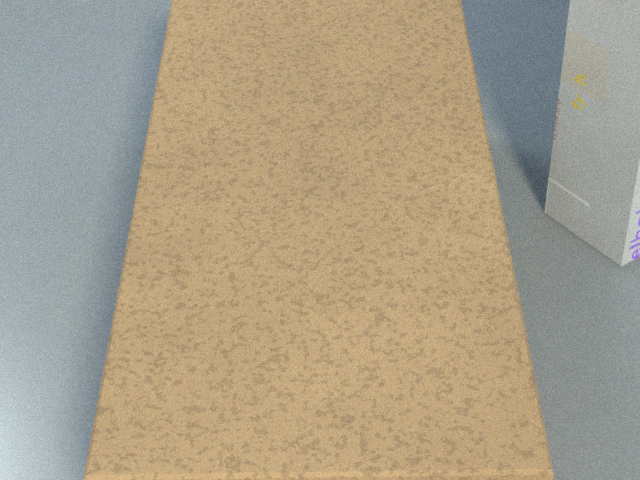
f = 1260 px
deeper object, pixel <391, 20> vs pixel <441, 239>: pixel <391, 20>
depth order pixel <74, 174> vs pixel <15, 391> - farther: pixel <74, 174>
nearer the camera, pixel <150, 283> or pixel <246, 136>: pixel <150, 283>
